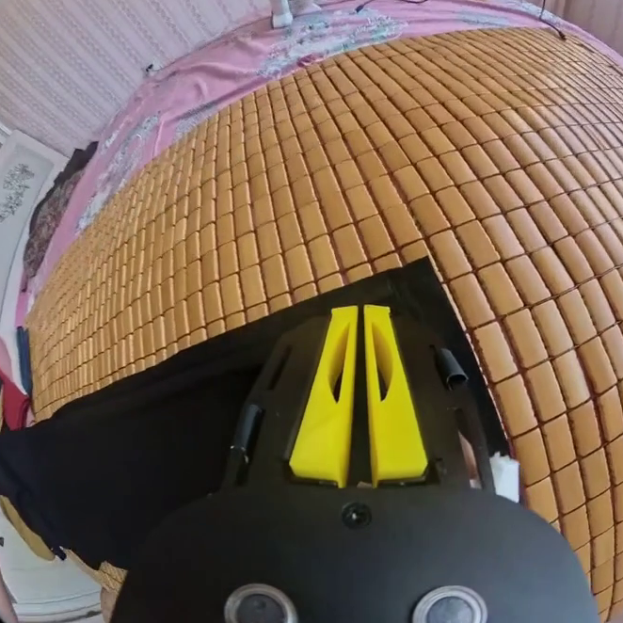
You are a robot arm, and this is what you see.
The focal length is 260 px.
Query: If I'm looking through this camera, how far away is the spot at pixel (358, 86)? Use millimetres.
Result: 295 mm.
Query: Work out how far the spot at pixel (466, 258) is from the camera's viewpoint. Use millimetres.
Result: 181 mm.
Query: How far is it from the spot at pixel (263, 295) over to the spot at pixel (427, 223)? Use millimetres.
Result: 161 mm.
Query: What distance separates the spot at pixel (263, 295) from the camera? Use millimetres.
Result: 247 mm.
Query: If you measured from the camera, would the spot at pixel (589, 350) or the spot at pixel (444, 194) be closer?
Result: The spot at pixel (589, 350).
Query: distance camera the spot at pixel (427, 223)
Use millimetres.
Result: 202 mm.
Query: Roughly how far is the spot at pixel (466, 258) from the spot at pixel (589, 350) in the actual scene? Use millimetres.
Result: 125 mm.
